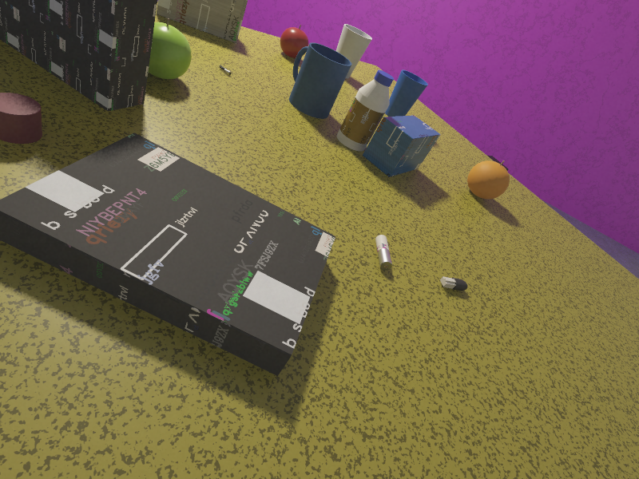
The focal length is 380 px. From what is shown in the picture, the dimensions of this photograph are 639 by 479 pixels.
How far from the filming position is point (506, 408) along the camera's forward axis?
14.28 inches

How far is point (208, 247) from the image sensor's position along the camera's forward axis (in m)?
0.316

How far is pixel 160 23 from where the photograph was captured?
1.746ft

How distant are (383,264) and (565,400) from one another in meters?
0.242

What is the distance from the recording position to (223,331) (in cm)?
27.5

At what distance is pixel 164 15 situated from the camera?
2.512 ft

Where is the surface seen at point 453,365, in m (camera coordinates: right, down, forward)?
(0.134, 0.126, 0.376)

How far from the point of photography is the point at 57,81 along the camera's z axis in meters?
0.453

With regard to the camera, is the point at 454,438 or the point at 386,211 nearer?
the point at 454,438

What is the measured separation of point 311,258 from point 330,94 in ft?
1.409

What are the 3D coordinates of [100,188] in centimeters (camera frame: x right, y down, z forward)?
(-18.3, -4.2, 31.4)

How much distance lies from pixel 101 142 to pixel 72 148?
32 millimetres

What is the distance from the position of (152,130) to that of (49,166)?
0.136 m

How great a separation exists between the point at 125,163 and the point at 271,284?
181 millimetres

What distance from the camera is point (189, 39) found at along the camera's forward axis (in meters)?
0.735

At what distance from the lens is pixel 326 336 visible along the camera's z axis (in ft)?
1.106

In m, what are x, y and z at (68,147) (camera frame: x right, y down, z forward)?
(-0.253, -0.093, 0.379)

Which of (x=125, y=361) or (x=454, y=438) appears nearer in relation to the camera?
(x=125, y=361)

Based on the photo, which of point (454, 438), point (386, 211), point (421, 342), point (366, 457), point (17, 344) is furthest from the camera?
point (386, 211)

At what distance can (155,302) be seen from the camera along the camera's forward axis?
27.5cm

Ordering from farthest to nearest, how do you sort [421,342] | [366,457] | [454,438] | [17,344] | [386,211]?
[386,211] → [421,342] → [454,438] → [366,457] → [17,344]

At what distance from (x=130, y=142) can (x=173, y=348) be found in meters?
0.221

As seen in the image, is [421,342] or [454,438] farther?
[421,342]
